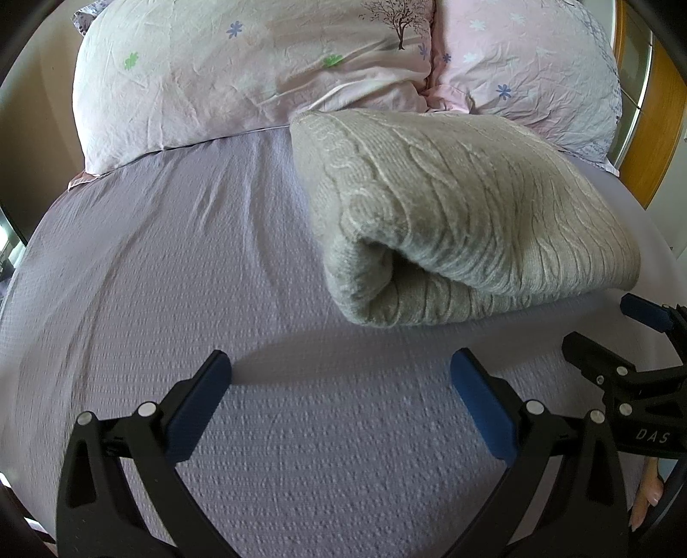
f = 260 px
[request] Depth of the spot at (414, 254) from the viewer?
[reply] The spot at (414, 254) has a depth from the camera of 9.0 cm.
[request] Between the spot at (345, 450) and the spot at (197, 254), which is further from where the shot was taken?
[reply] Comparing the spot at (345, 450) and the spot at (197, 254), the more distant object is the spot at (197, 254).
[request] How far from the camera would you say the spot at (490, 403) is?
[reply] In camera coordinates, the spot at (490, 403) has a depth of 7.4 cm.
[request] Tell me how far it is between the spot at (490, 403) and the spot at (414, 254).
[reply] The Euclidean distance from the spot at (490, 403) to the spot at (414, 254) measures 5.9 cm.
[request] Tell me how far into the scene the spot at (352, 384) sits, measured from the camera.
[reply] In this image, the depth of the spot at (352, 384) is roughly 10.7 cm.
[request] What is the depth value of the spot at (284, 333)?
[reply] Measured from the camera, the spot at (284, 333) is 12.0 cm away.
[request] Find the depth of the spot at (304, 104).
[reply] Seen from the camera, the spot at (304, 104) lies at a depth of 25.4 cm.
